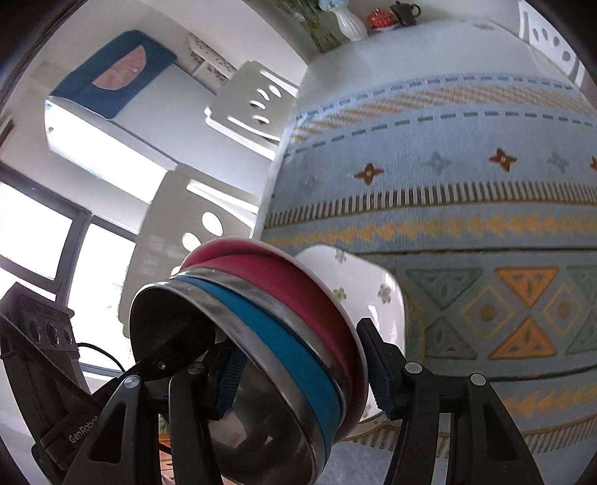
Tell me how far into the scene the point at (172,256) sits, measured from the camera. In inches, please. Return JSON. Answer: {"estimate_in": 14.7}
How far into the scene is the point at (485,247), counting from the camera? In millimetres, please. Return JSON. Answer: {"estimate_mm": 171}
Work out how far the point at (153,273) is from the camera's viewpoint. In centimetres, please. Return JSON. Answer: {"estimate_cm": 34.5}
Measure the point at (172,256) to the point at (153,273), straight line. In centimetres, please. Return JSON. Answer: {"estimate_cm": 4.9}
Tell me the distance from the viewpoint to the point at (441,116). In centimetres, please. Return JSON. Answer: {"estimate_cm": 24.0}
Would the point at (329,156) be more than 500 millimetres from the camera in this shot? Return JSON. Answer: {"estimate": false}
